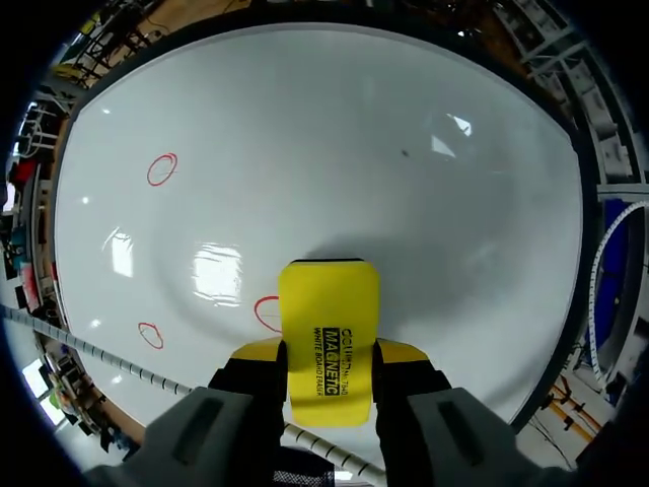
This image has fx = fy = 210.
### Which is farther from the spot the photo was taken from, the surface at <418, 362> or the surface at <190, 160>?
The surface at <190, 160>.

### distance camera the surface at <276, 87>
Roughly is fine.
12 cm.

### In this picture, how far from the camera is the surface at <489, 250>? Roughly is fine.
14 cm.

### How far into the scene is the surface at <401, 111>, counting from the camera? Roughly is fine.
13 cm.

### In this picture, how far from the camera is the surface at <181, 281>? Roughly is fine.
14 cm.

### does the surface at <215, 116> sit further than 20 cm away from the lens
Return a boolean.
False

